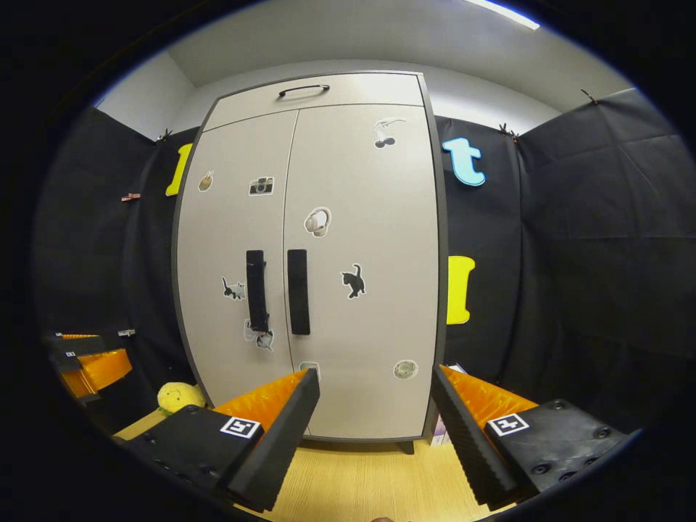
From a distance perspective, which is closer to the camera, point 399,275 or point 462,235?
point 399,275

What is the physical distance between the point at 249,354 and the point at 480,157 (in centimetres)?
113.0

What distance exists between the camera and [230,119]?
1.217 ft

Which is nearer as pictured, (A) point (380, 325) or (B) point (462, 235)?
(A) point (380, 325)

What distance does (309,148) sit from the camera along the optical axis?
0.36 m

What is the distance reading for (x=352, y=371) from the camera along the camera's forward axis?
0.36m

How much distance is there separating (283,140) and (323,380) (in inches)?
19.72

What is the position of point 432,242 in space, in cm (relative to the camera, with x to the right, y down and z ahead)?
(12.9, -3.3, 33.8)

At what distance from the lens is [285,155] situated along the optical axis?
0.36 meters

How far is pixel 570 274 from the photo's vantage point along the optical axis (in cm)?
55.3

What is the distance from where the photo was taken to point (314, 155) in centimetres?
35.6

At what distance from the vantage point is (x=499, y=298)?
2.674 feet

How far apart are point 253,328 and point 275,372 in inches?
4.66

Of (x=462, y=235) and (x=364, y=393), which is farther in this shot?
(x=462, y=235)

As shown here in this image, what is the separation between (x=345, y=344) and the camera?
14.17 inches

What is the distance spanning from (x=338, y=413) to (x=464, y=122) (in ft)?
4.28

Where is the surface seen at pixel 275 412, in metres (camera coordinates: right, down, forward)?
(-0.040, 0.087, 0.091)

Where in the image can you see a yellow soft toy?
[180,396]
